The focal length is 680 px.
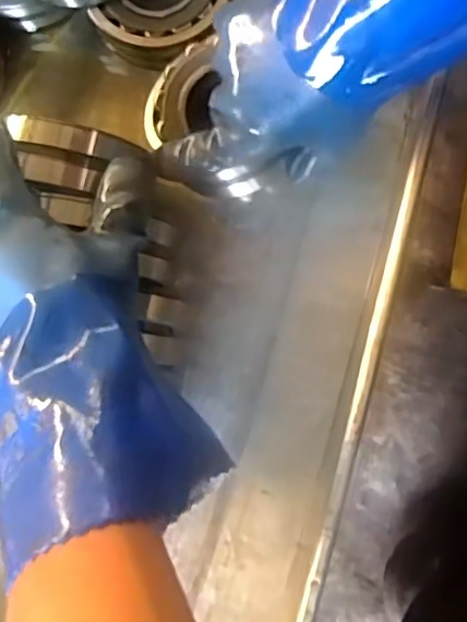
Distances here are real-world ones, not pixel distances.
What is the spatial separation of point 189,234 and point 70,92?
0.154m

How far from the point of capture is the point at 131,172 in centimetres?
39.1

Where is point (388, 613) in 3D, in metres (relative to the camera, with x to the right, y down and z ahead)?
(0.130, 0.243, 0.616)

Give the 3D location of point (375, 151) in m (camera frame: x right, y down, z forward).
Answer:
(0.106, -0.119, 0.489)

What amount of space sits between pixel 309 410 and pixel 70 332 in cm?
21.6

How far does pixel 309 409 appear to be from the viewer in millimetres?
488

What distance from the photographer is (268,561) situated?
0.486 metres

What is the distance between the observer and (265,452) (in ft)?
1.612

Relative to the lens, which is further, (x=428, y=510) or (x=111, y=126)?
(x=428, y=510)

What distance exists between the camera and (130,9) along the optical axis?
47.0 centimetres

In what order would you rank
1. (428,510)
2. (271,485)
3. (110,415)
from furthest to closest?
(428,510) > (271,485) > (110,415)

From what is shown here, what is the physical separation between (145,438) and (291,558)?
0.220 m

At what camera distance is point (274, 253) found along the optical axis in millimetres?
498

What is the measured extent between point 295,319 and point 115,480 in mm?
233

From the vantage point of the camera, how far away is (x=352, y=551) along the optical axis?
0.640 m

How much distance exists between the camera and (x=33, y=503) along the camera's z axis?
0.290 metres

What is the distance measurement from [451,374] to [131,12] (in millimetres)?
416

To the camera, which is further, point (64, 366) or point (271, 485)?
point (271, 485)

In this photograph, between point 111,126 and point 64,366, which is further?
point 111,126

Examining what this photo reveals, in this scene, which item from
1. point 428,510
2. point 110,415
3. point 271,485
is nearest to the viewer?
point 110,415

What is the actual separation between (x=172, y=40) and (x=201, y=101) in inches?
2.20

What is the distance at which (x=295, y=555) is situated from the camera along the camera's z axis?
0.485 meters

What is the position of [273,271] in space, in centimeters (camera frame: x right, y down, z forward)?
(2.9, -3.1, 49.6)
